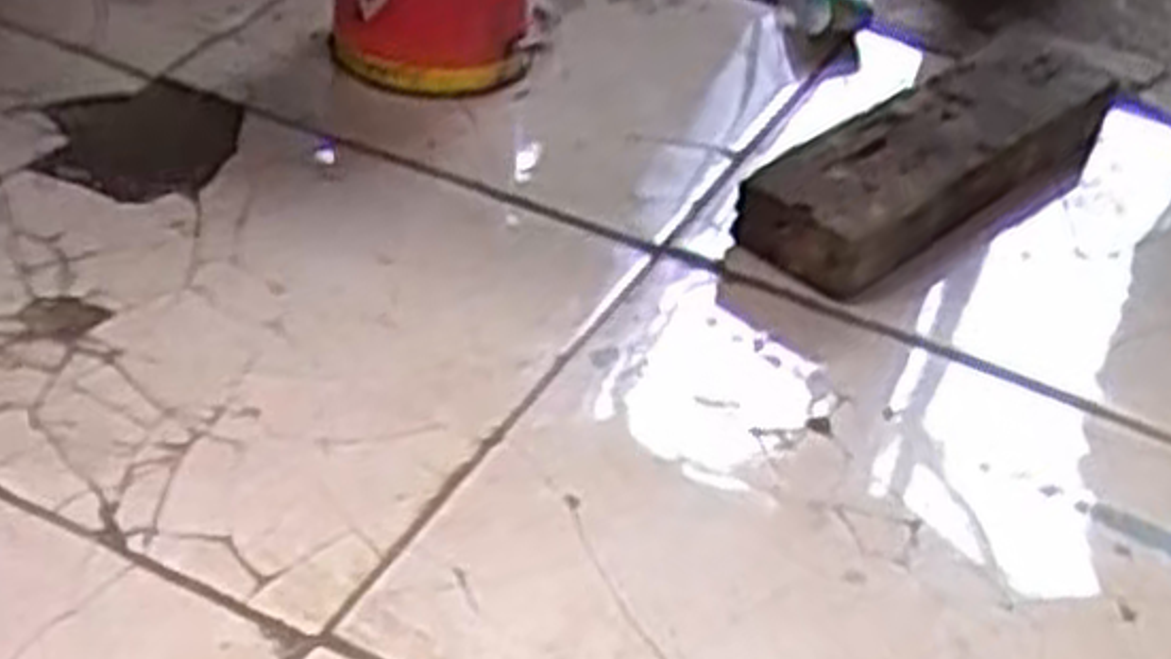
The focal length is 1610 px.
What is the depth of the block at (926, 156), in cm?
110.9
